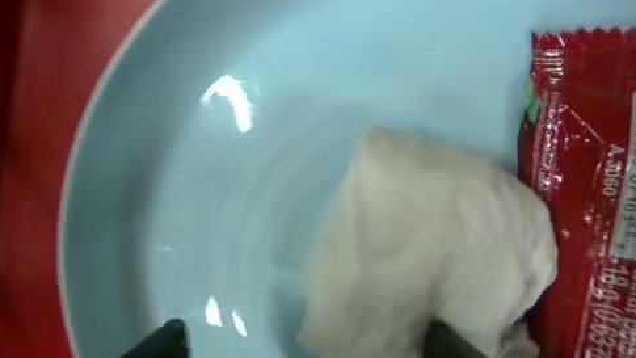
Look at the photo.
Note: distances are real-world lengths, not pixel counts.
Question: how far between the spot at pixel (359, 253) and the spot at pixel (590, 304)
Answer: Approximately 4.6 centimetres.

Question: Point to a plate.
Answer: (192, 211)

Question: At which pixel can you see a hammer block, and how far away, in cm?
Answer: There isn't a hammer block in this view.

